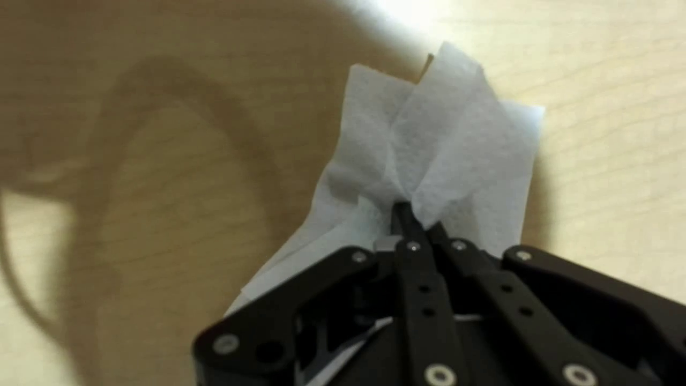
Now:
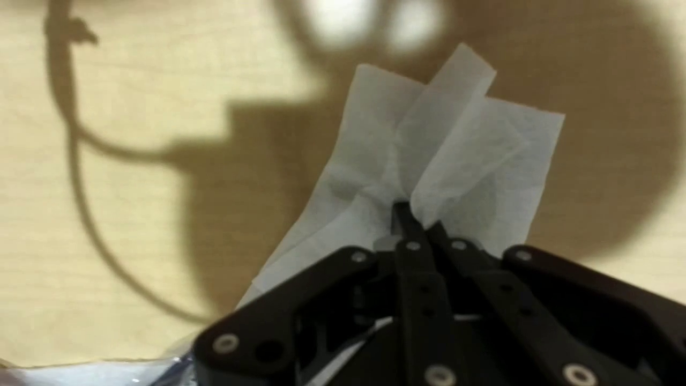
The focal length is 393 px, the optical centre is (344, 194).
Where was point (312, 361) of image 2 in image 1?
on the gripper
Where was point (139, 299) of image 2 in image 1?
out of view
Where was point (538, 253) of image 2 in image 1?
on the gripper
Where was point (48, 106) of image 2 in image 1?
hidden
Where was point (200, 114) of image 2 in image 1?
hidden
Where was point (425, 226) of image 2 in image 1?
on the gripper
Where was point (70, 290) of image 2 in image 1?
out of view
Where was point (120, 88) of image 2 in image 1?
hidden
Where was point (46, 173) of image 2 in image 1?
hidden
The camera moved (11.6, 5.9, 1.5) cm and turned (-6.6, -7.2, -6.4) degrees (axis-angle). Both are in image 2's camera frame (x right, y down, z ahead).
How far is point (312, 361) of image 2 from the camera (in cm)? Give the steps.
In image 1: it moves with the camera, so can't triangulate
Depth ~ 10.2 cm
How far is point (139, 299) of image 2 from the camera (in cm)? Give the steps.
In image 1: out of view, so can't triangulate
Depth ~ 20.0 cm
